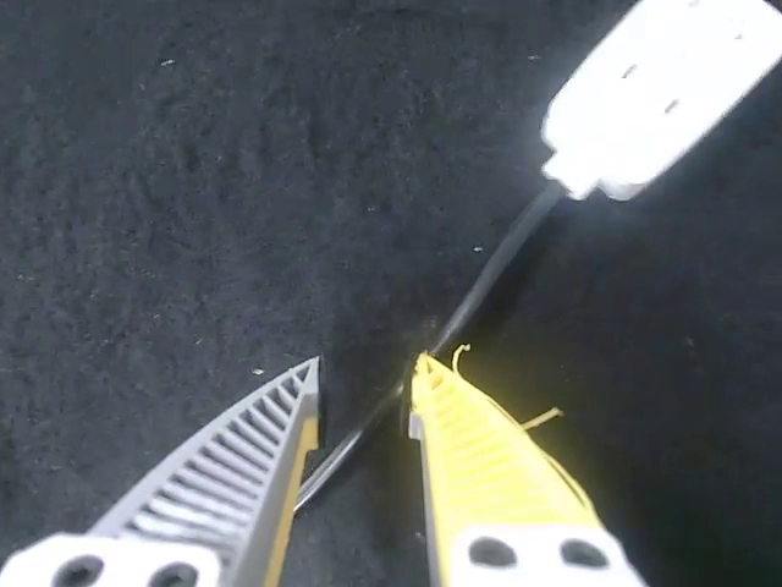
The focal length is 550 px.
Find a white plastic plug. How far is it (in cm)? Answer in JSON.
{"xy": [679, 61], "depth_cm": 12.7}
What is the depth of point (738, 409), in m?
0.126
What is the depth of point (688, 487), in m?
0.126
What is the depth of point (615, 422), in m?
0.130
